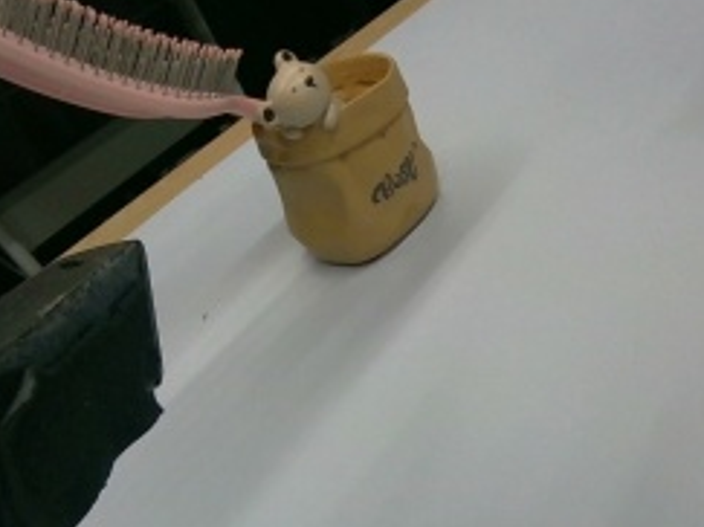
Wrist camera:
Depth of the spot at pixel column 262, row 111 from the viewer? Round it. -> roughly 0.27 m
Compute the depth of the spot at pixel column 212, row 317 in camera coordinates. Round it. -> roughly 0.34 m
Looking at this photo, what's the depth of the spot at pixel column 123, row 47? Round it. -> roughly 0.24 m
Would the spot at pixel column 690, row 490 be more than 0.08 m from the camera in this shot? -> yes
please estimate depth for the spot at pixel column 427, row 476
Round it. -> roughly 0.21 m
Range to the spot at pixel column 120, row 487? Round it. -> roughly 0.26 m
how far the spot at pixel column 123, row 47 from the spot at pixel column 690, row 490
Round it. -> roughly 0.24 m
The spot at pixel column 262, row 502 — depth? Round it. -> roughly 0.23 m
